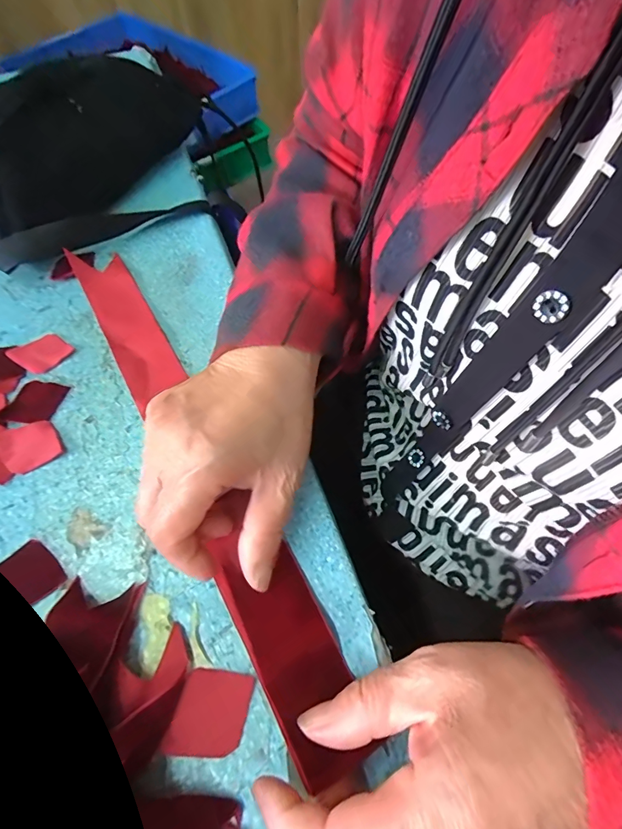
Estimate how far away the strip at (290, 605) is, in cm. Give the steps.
Opposite edges: (115, 256), (349, 777)
Physical size ≈ 37.2 cm
Apparent size = √((349 − 115)² + (777 − 256)²) = 571 px
Focal length ≈ 410 px
Depth = focal length × physical size ÷ apparent size = 410 × 37.2 ÷ 571 = 26.7 cm
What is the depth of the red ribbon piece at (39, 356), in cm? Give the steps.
Opposite edges: (15, 363), (70, 344)
Physical size ≈ 4.3 cm
Apparent size = √((70 − 15)² + (363 − 344)²) = 58 px
Depth = focal length × physical size ÷ apparent size = 410 × 4.3 ÷ 58 = 30.4 cm
